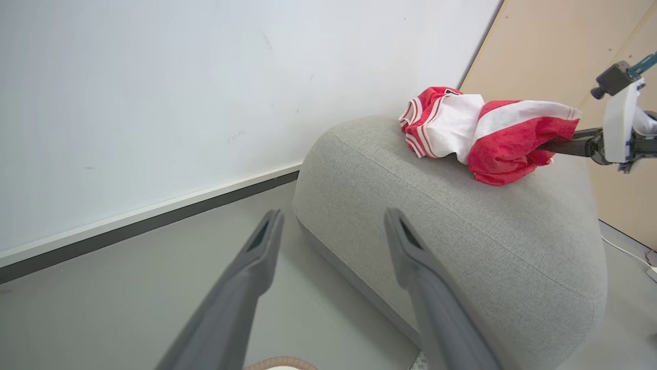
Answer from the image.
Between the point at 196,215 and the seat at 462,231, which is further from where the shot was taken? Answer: the point at 196,215
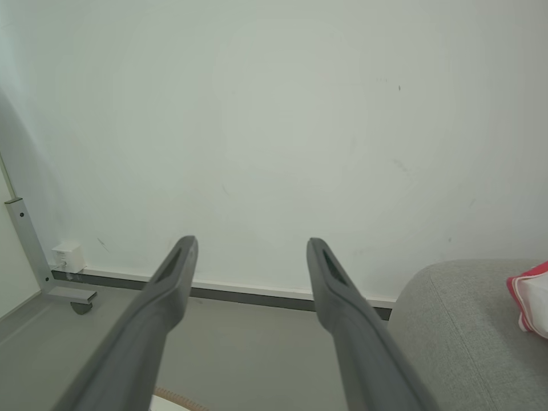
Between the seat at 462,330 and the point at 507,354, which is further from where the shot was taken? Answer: the seat at 462,330
